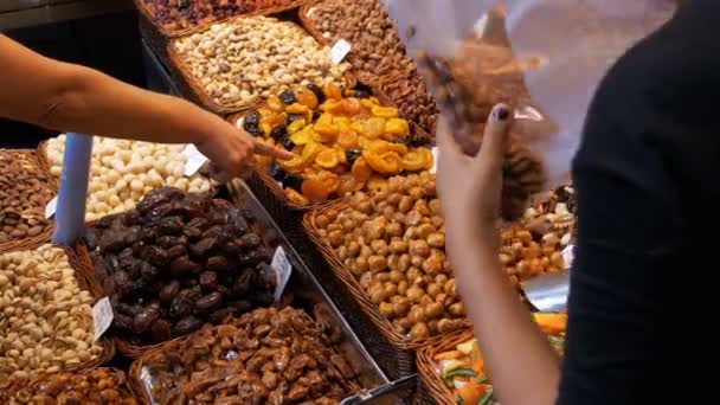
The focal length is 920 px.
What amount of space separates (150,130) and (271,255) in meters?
0.76

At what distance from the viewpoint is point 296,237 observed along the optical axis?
9.36 feet

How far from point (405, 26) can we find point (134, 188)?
1.93 m

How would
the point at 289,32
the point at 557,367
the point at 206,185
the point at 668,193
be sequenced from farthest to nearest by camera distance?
the point at 289,32, the point at 206,185, the point at 557,367, the point at 668,193

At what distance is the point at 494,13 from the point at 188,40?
9.30 ft

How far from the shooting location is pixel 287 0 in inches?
167

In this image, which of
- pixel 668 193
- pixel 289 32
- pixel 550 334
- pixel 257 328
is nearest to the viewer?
pixel 668 193

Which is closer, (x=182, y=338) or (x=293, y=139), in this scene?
(x=182, y=338)

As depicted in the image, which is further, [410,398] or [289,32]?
[289,32]

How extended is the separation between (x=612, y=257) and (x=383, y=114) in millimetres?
2514

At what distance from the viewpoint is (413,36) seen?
4.84 feet

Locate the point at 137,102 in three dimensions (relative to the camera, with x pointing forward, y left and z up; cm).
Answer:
(209, 51, 23)

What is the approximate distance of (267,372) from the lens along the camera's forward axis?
2.25m

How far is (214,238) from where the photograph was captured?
269cm

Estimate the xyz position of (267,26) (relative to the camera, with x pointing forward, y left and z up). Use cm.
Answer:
(399, 40, 77)

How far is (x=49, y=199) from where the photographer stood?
3129 millimetres

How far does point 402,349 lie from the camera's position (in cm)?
226

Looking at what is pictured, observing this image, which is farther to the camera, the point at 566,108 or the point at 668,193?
the point at 566,108

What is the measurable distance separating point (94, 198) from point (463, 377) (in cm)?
163

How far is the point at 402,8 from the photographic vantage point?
1464 mm

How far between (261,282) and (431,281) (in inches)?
20.9

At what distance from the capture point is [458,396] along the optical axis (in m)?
2.06

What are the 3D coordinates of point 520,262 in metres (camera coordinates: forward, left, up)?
(2.46, -0.43, -0.16)
